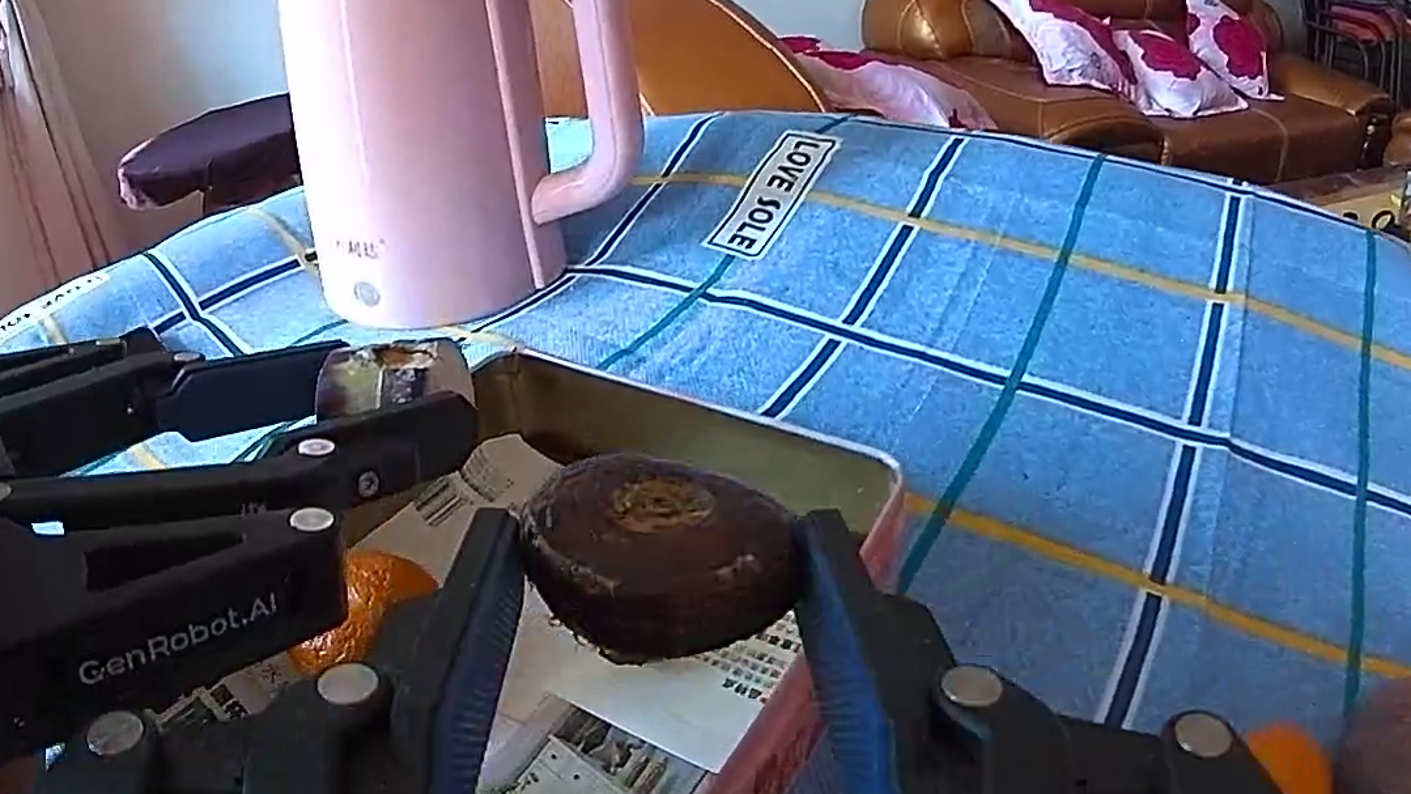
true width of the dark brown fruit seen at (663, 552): 4 cm.
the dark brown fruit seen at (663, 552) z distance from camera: 11 cm.
